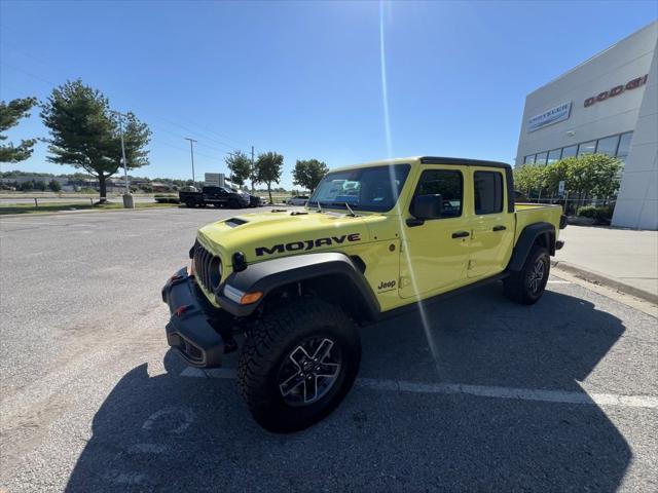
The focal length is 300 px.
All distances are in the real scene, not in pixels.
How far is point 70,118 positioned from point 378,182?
28.0m

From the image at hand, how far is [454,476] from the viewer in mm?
1734

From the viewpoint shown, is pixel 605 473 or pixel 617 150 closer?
pixel 605 473

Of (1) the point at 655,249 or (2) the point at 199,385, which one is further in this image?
(1) the point at 655,249

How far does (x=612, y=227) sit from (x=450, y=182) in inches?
643

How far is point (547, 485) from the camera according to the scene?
5.51ft

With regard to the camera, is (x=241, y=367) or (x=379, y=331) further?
(x=379, y=331)

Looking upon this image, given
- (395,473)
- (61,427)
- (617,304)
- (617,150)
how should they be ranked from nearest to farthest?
1. (395,473)
2. (61,427)
3. (617,304)
4. (617,150)

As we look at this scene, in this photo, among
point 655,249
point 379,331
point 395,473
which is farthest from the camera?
point 655,249

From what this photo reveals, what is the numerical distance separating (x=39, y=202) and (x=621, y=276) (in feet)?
118

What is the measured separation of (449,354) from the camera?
2.99m

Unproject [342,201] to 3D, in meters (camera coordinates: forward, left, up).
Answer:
(3.17, -0.15, 0.47)

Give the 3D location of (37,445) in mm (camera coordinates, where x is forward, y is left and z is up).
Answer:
(1911, 1859, -1269)

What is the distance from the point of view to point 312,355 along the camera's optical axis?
2127 mm

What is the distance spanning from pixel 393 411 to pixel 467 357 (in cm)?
113

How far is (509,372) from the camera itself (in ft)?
8.92

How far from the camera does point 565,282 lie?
5.45 metres

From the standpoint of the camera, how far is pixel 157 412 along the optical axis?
2203 mm

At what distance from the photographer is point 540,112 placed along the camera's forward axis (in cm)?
2348

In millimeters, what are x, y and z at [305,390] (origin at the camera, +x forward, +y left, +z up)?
(2154, 166, -1039)

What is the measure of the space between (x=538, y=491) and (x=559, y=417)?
2.49ft

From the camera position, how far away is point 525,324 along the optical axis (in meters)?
3.67

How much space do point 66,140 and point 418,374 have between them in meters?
28.8
